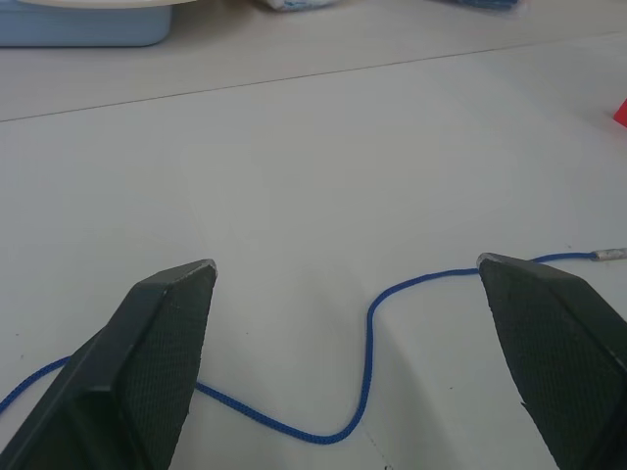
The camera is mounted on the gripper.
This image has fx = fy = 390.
### In this picture, how far from the camera is point (130, 302)? Tell me briefly.
Looks like 2.7in.

### In this picture, how far from the camera is point (526, 327)? Tell me briefly.
Looks like 3.1in.

### In this picture, how far from the camera is point (408, 346)? Tell me briefly.
Looks like 5.8in.

### In this picture, how far from the camera is point (306, 346)? Tell me briefly.
Looks like 5.7in.

### In this picture, how far from the camera is point (387, 440)? Tell me briefly.
Looks like 4.8in.

### In this picture, how far from the camera is point (428, 398)? Tell me briefly.
Looks like 5.2in.

### Is point (195, 364) less than 5in from the camera?
yes

